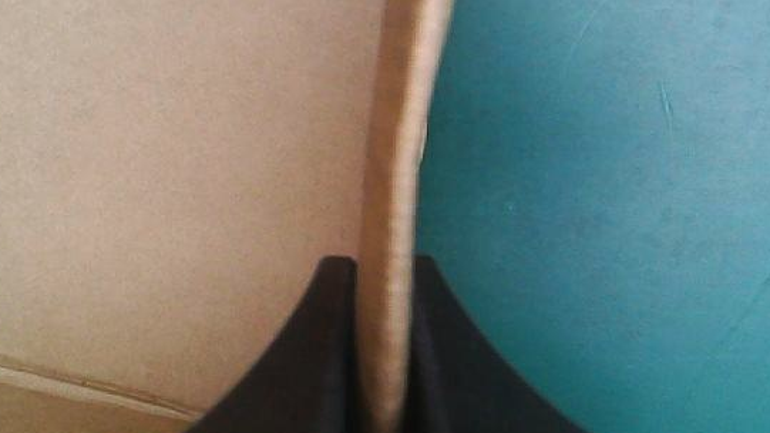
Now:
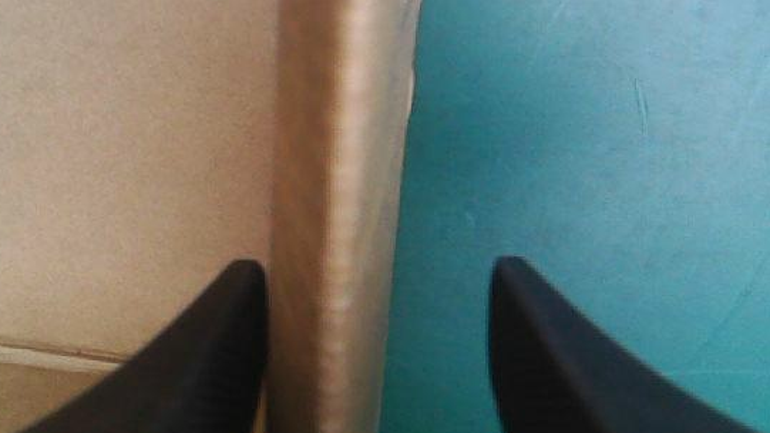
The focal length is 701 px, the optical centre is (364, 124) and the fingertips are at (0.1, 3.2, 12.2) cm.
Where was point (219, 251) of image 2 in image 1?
[295, 255]
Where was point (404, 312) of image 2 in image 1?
[451, 291]
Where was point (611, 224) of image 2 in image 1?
[639, 214]
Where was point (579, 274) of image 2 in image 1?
[612, 261]
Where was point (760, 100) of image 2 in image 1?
out of view
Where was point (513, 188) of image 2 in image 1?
[548, 181]
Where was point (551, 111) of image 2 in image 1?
[584, 111]
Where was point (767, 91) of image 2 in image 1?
out of view
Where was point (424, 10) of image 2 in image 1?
[468, 22]
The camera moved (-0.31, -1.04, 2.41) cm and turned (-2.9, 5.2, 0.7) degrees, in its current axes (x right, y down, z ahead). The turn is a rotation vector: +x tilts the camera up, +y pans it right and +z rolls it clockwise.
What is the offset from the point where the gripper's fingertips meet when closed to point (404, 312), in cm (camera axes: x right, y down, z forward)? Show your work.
In image 1: (451, 291)
Lens distortion: small
Without the rotation = (451, 291) rotated by (2.9, -5.2, -0.7) degrees = (388, 252)
Shift in y = 252 − 312 = -60 px
Pixels from centre = 252 − 124 = 128 px
Depth = (focal length × move down − pixels from centre × move ahead) ÷ shift = (701 × (-1.04) − 128 × 2.41) ÷ (-60) = (-729.04 − 308.48) ÷ (-60) = -1037.52 ÷ (-60) = 17.3 cm
Right of the camera = (x − centre x) × depth ÷ focal length = (404 − 364) × 17.3 ÷ 701 = 1.0 cm
Down from the camera = (y − centre y) × depth ÷ focal length = (312 − 124) × 17.3 ÷ 701 = 4.6 cm
Offset = (right, down, depth) − fingertips = (1.0, 4.6, 17.3) − (0.1, 3.2, 12.2) = (0.9, 1.4, 5.1) cm
Between the fingers? no
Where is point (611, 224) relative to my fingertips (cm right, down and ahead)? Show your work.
In image 1: (639, 214)
Lens distortion: small
Without the rotation = (639, 214) rotated by (2.9, -5.2, -0.7) degrees = (568, 173)
Shift in y = 173 − 224 = -51 px
Pixels from centre = 173 − 124 = 49 px
Depth = (focal length × move down − pixels from centre × move ahead) ÷ shift = (701 × (-1.04) − 49 × 2.41) ÷ (-51) = (-729.04 − 118.09) ÷ (-51) = -847.13 ÷ (-51) = 16.6 cm
Right of the camera = (x − centre x) × depth ÷ focal length = (611 − 364) × 16.6 ÷ 701 = 5.8 cm
Down from the camera = (y − centre y) × depth ÷ focal length = (224 − 124) × 16.6 ÷ 701 = 2.4 cm
Offset = (right, down, depth) − fingertips = (5.8, 2.4, 16.6) − (0.1, 3.2, 12.2) = (5.7, -0.8, 4.4) cm
Between the fingers? no
